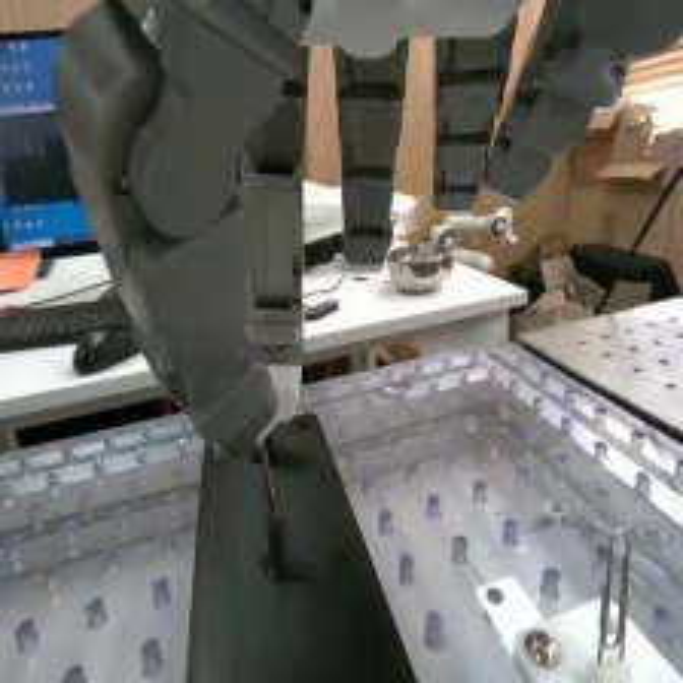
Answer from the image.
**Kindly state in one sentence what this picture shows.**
The picture shows a grey robotic hand pinching a thin object above a dark panel in a clear plastic container, with a white desk in the background.

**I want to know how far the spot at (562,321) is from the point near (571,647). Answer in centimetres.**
Around 218.0 cm.

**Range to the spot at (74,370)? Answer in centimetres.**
Around 57.4 cm.

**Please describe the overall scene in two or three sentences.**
A grey robotic hand reaches down over a dark, flat panel that lies in a translucent plastic container with small pegs on its floor. Behind it stands a white desk holding a keyboard, a mouse, a monitor and a shiny metal bowl. Cardboard boxes and wood-toned panels are visible further back.

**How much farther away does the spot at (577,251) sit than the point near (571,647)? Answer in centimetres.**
Around 216.9 cm.

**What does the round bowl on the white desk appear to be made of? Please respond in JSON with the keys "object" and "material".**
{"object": "bowl", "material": "metal"}

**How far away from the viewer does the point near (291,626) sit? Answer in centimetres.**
Around 14.4 cm.

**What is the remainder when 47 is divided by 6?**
The remainder is 5.

